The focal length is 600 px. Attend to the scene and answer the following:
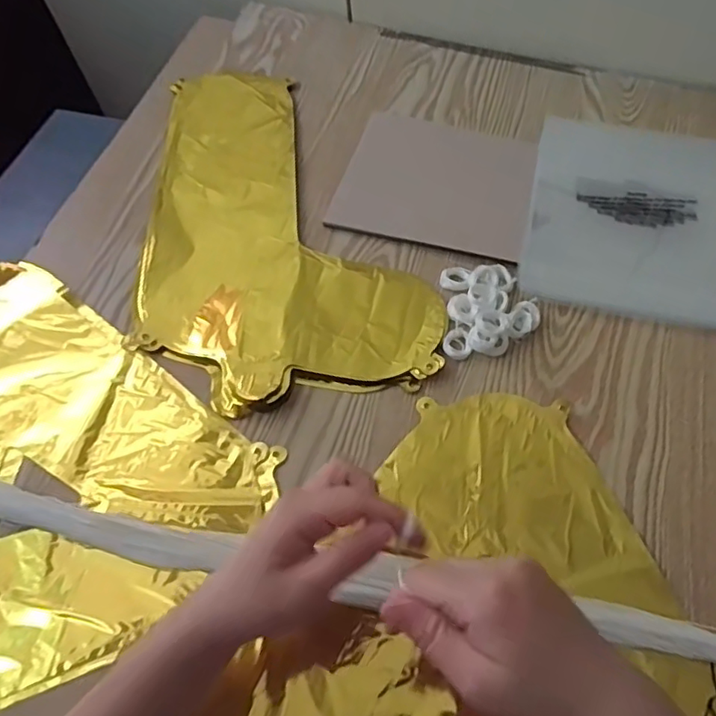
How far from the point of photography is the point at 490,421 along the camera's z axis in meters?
0.455

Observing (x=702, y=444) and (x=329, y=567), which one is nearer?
(x=329, y=567)

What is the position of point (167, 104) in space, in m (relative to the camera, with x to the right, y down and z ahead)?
(-0.193, -0.263, 0.674)

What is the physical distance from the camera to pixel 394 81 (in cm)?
69.2

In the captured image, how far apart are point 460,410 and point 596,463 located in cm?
11.3

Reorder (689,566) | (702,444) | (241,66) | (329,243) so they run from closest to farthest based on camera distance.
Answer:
(689,566) → (702,444) → (329,243) → (241,66)

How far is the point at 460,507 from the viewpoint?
1.384 feet

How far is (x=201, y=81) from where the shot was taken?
0.695 meters

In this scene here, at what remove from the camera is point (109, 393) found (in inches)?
19.62

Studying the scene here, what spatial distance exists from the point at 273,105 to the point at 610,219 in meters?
0.376

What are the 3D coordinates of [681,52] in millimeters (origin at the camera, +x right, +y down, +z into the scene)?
(368, -346, 645)

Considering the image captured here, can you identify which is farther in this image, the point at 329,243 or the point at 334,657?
the point at 329,243

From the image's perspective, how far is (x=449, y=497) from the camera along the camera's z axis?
0.427 meters

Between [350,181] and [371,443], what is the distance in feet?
0.938

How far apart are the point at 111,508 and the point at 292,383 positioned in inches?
6.08

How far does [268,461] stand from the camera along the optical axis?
1.499ft

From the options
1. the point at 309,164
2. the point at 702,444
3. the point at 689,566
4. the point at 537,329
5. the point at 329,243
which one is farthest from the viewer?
the point at 309,164

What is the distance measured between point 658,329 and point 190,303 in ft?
1.320

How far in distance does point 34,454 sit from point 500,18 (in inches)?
26.11

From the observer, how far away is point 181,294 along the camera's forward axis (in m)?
0.540

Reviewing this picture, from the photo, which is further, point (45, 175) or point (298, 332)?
point (45, 175)

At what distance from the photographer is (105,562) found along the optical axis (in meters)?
0.430

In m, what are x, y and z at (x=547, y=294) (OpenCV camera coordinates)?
(0.169, -0.056, 0.511)
